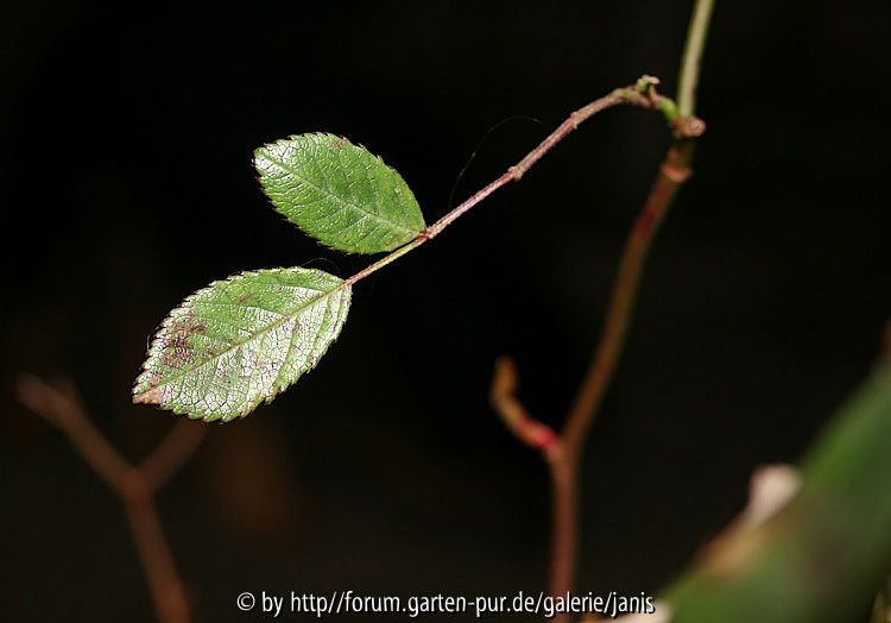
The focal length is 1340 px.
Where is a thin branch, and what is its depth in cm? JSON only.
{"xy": [555, 137], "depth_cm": 16.3}
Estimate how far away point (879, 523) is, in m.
0.132
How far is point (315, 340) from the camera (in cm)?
16.0
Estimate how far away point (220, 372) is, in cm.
15.7
